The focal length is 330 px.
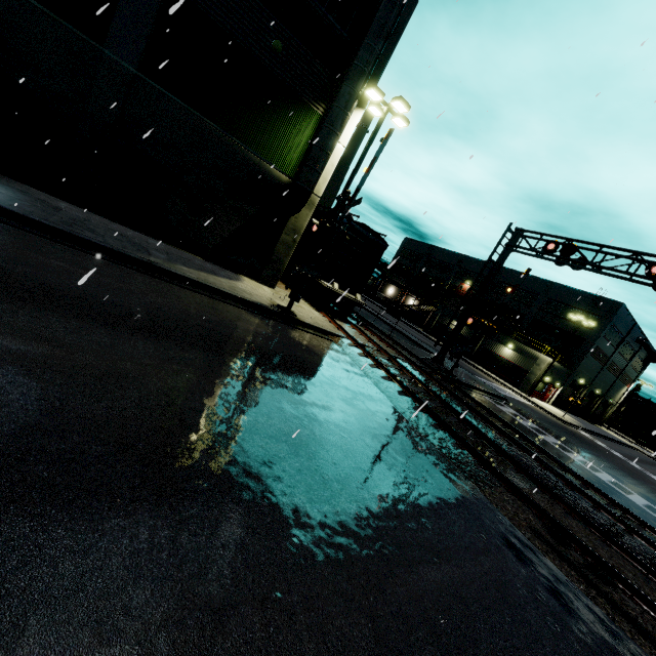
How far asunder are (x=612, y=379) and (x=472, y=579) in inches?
2416

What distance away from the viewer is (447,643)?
3418 millimetres

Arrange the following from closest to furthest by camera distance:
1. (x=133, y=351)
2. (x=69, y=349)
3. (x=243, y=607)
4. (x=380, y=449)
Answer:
1. (x=243, y=607)
2. (x=69, y=349)
3. (x=133, y=351)
4. (x=380, y=449)

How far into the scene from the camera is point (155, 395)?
4.72 m

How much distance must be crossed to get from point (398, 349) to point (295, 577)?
16.8 metres

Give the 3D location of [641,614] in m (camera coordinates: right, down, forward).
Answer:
(5.36, 4.90, 5.61)

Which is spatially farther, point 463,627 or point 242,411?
point 242,411

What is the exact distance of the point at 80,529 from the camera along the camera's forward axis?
268 cm

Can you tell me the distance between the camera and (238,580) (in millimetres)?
2936

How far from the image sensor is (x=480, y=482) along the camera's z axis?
7.70m

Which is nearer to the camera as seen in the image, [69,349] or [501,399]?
[69,349]

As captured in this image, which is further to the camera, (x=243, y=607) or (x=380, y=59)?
(x=380, y=59)

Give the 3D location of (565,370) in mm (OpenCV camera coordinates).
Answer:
(29164, 5228, 40312)

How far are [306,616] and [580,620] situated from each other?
15.6 ft

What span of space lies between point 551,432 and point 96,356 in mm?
25982

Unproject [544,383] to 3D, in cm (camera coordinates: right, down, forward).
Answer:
(2611, 673, 3950)

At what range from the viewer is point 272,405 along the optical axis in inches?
243

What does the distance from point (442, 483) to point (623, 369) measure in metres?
60.7

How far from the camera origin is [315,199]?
15578 mm

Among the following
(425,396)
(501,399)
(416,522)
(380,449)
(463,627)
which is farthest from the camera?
(501,399)

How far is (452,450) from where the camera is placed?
863 cm

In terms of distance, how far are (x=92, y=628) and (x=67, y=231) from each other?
9382 millimetres

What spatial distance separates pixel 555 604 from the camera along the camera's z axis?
16.2 ft
